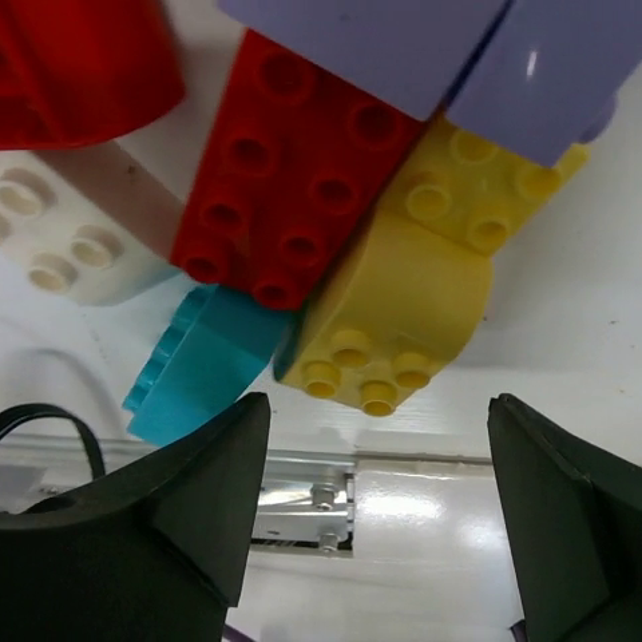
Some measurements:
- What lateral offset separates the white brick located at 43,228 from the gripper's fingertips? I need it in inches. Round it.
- Left by 3 inches.
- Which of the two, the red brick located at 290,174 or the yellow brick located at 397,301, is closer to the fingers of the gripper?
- The yellow brick.
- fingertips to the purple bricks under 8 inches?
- Yes.
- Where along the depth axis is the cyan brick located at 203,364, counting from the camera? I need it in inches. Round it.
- 5 inches.
